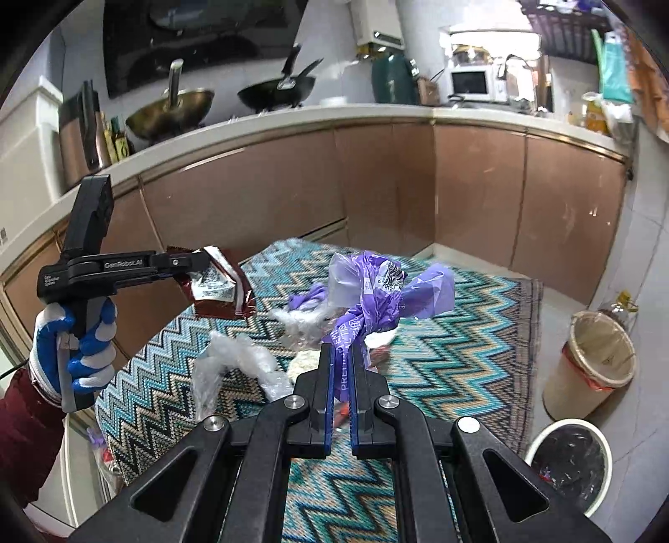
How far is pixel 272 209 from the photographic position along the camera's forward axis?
26.40 inches

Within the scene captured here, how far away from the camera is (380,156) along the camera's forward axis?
0.847 meters

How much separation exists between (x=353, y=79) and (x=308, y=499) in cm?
177.9

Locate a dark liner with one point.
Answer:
[568,464]

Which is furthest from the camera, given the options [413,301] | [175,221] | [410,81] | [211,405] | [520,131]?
[410,81]

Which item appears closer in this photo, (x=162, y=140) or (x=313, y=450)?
(x=313, y=450)

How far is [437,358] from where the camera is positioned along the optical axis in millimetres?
299

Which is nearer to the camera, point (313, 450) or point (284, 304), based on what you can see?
point (313, 450)

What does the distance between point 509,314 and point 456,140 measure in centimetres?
94.5

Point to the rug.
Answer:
(460, 334)

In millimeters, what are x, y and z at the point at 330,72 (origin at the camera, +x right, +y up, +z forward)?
(-62, 1202, 1095)

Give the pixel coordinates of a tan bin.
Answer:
(593,363)

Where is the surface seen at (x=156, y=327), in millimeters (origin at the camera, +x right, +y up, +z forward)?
(-489, -113, 549)

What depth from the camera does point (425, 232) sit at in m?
1.231

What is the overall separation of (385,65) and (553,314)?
1432 mm

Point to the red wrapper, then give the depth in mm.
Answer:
(220,287), 214 mm

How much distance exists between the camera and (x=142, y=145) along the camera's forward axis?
24.18 inches

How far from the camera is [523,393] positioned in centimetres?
22.2

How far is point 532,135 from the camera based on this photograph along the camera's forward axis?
0.649m

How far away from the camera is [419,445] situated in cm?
5.3

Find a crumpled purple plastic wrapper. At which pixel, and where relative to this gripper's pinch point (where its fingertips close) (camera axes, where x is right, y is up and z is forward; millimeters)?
(385,292), offset (21, 33, -2)

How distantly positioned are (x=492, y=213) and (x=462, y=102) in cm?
71.1
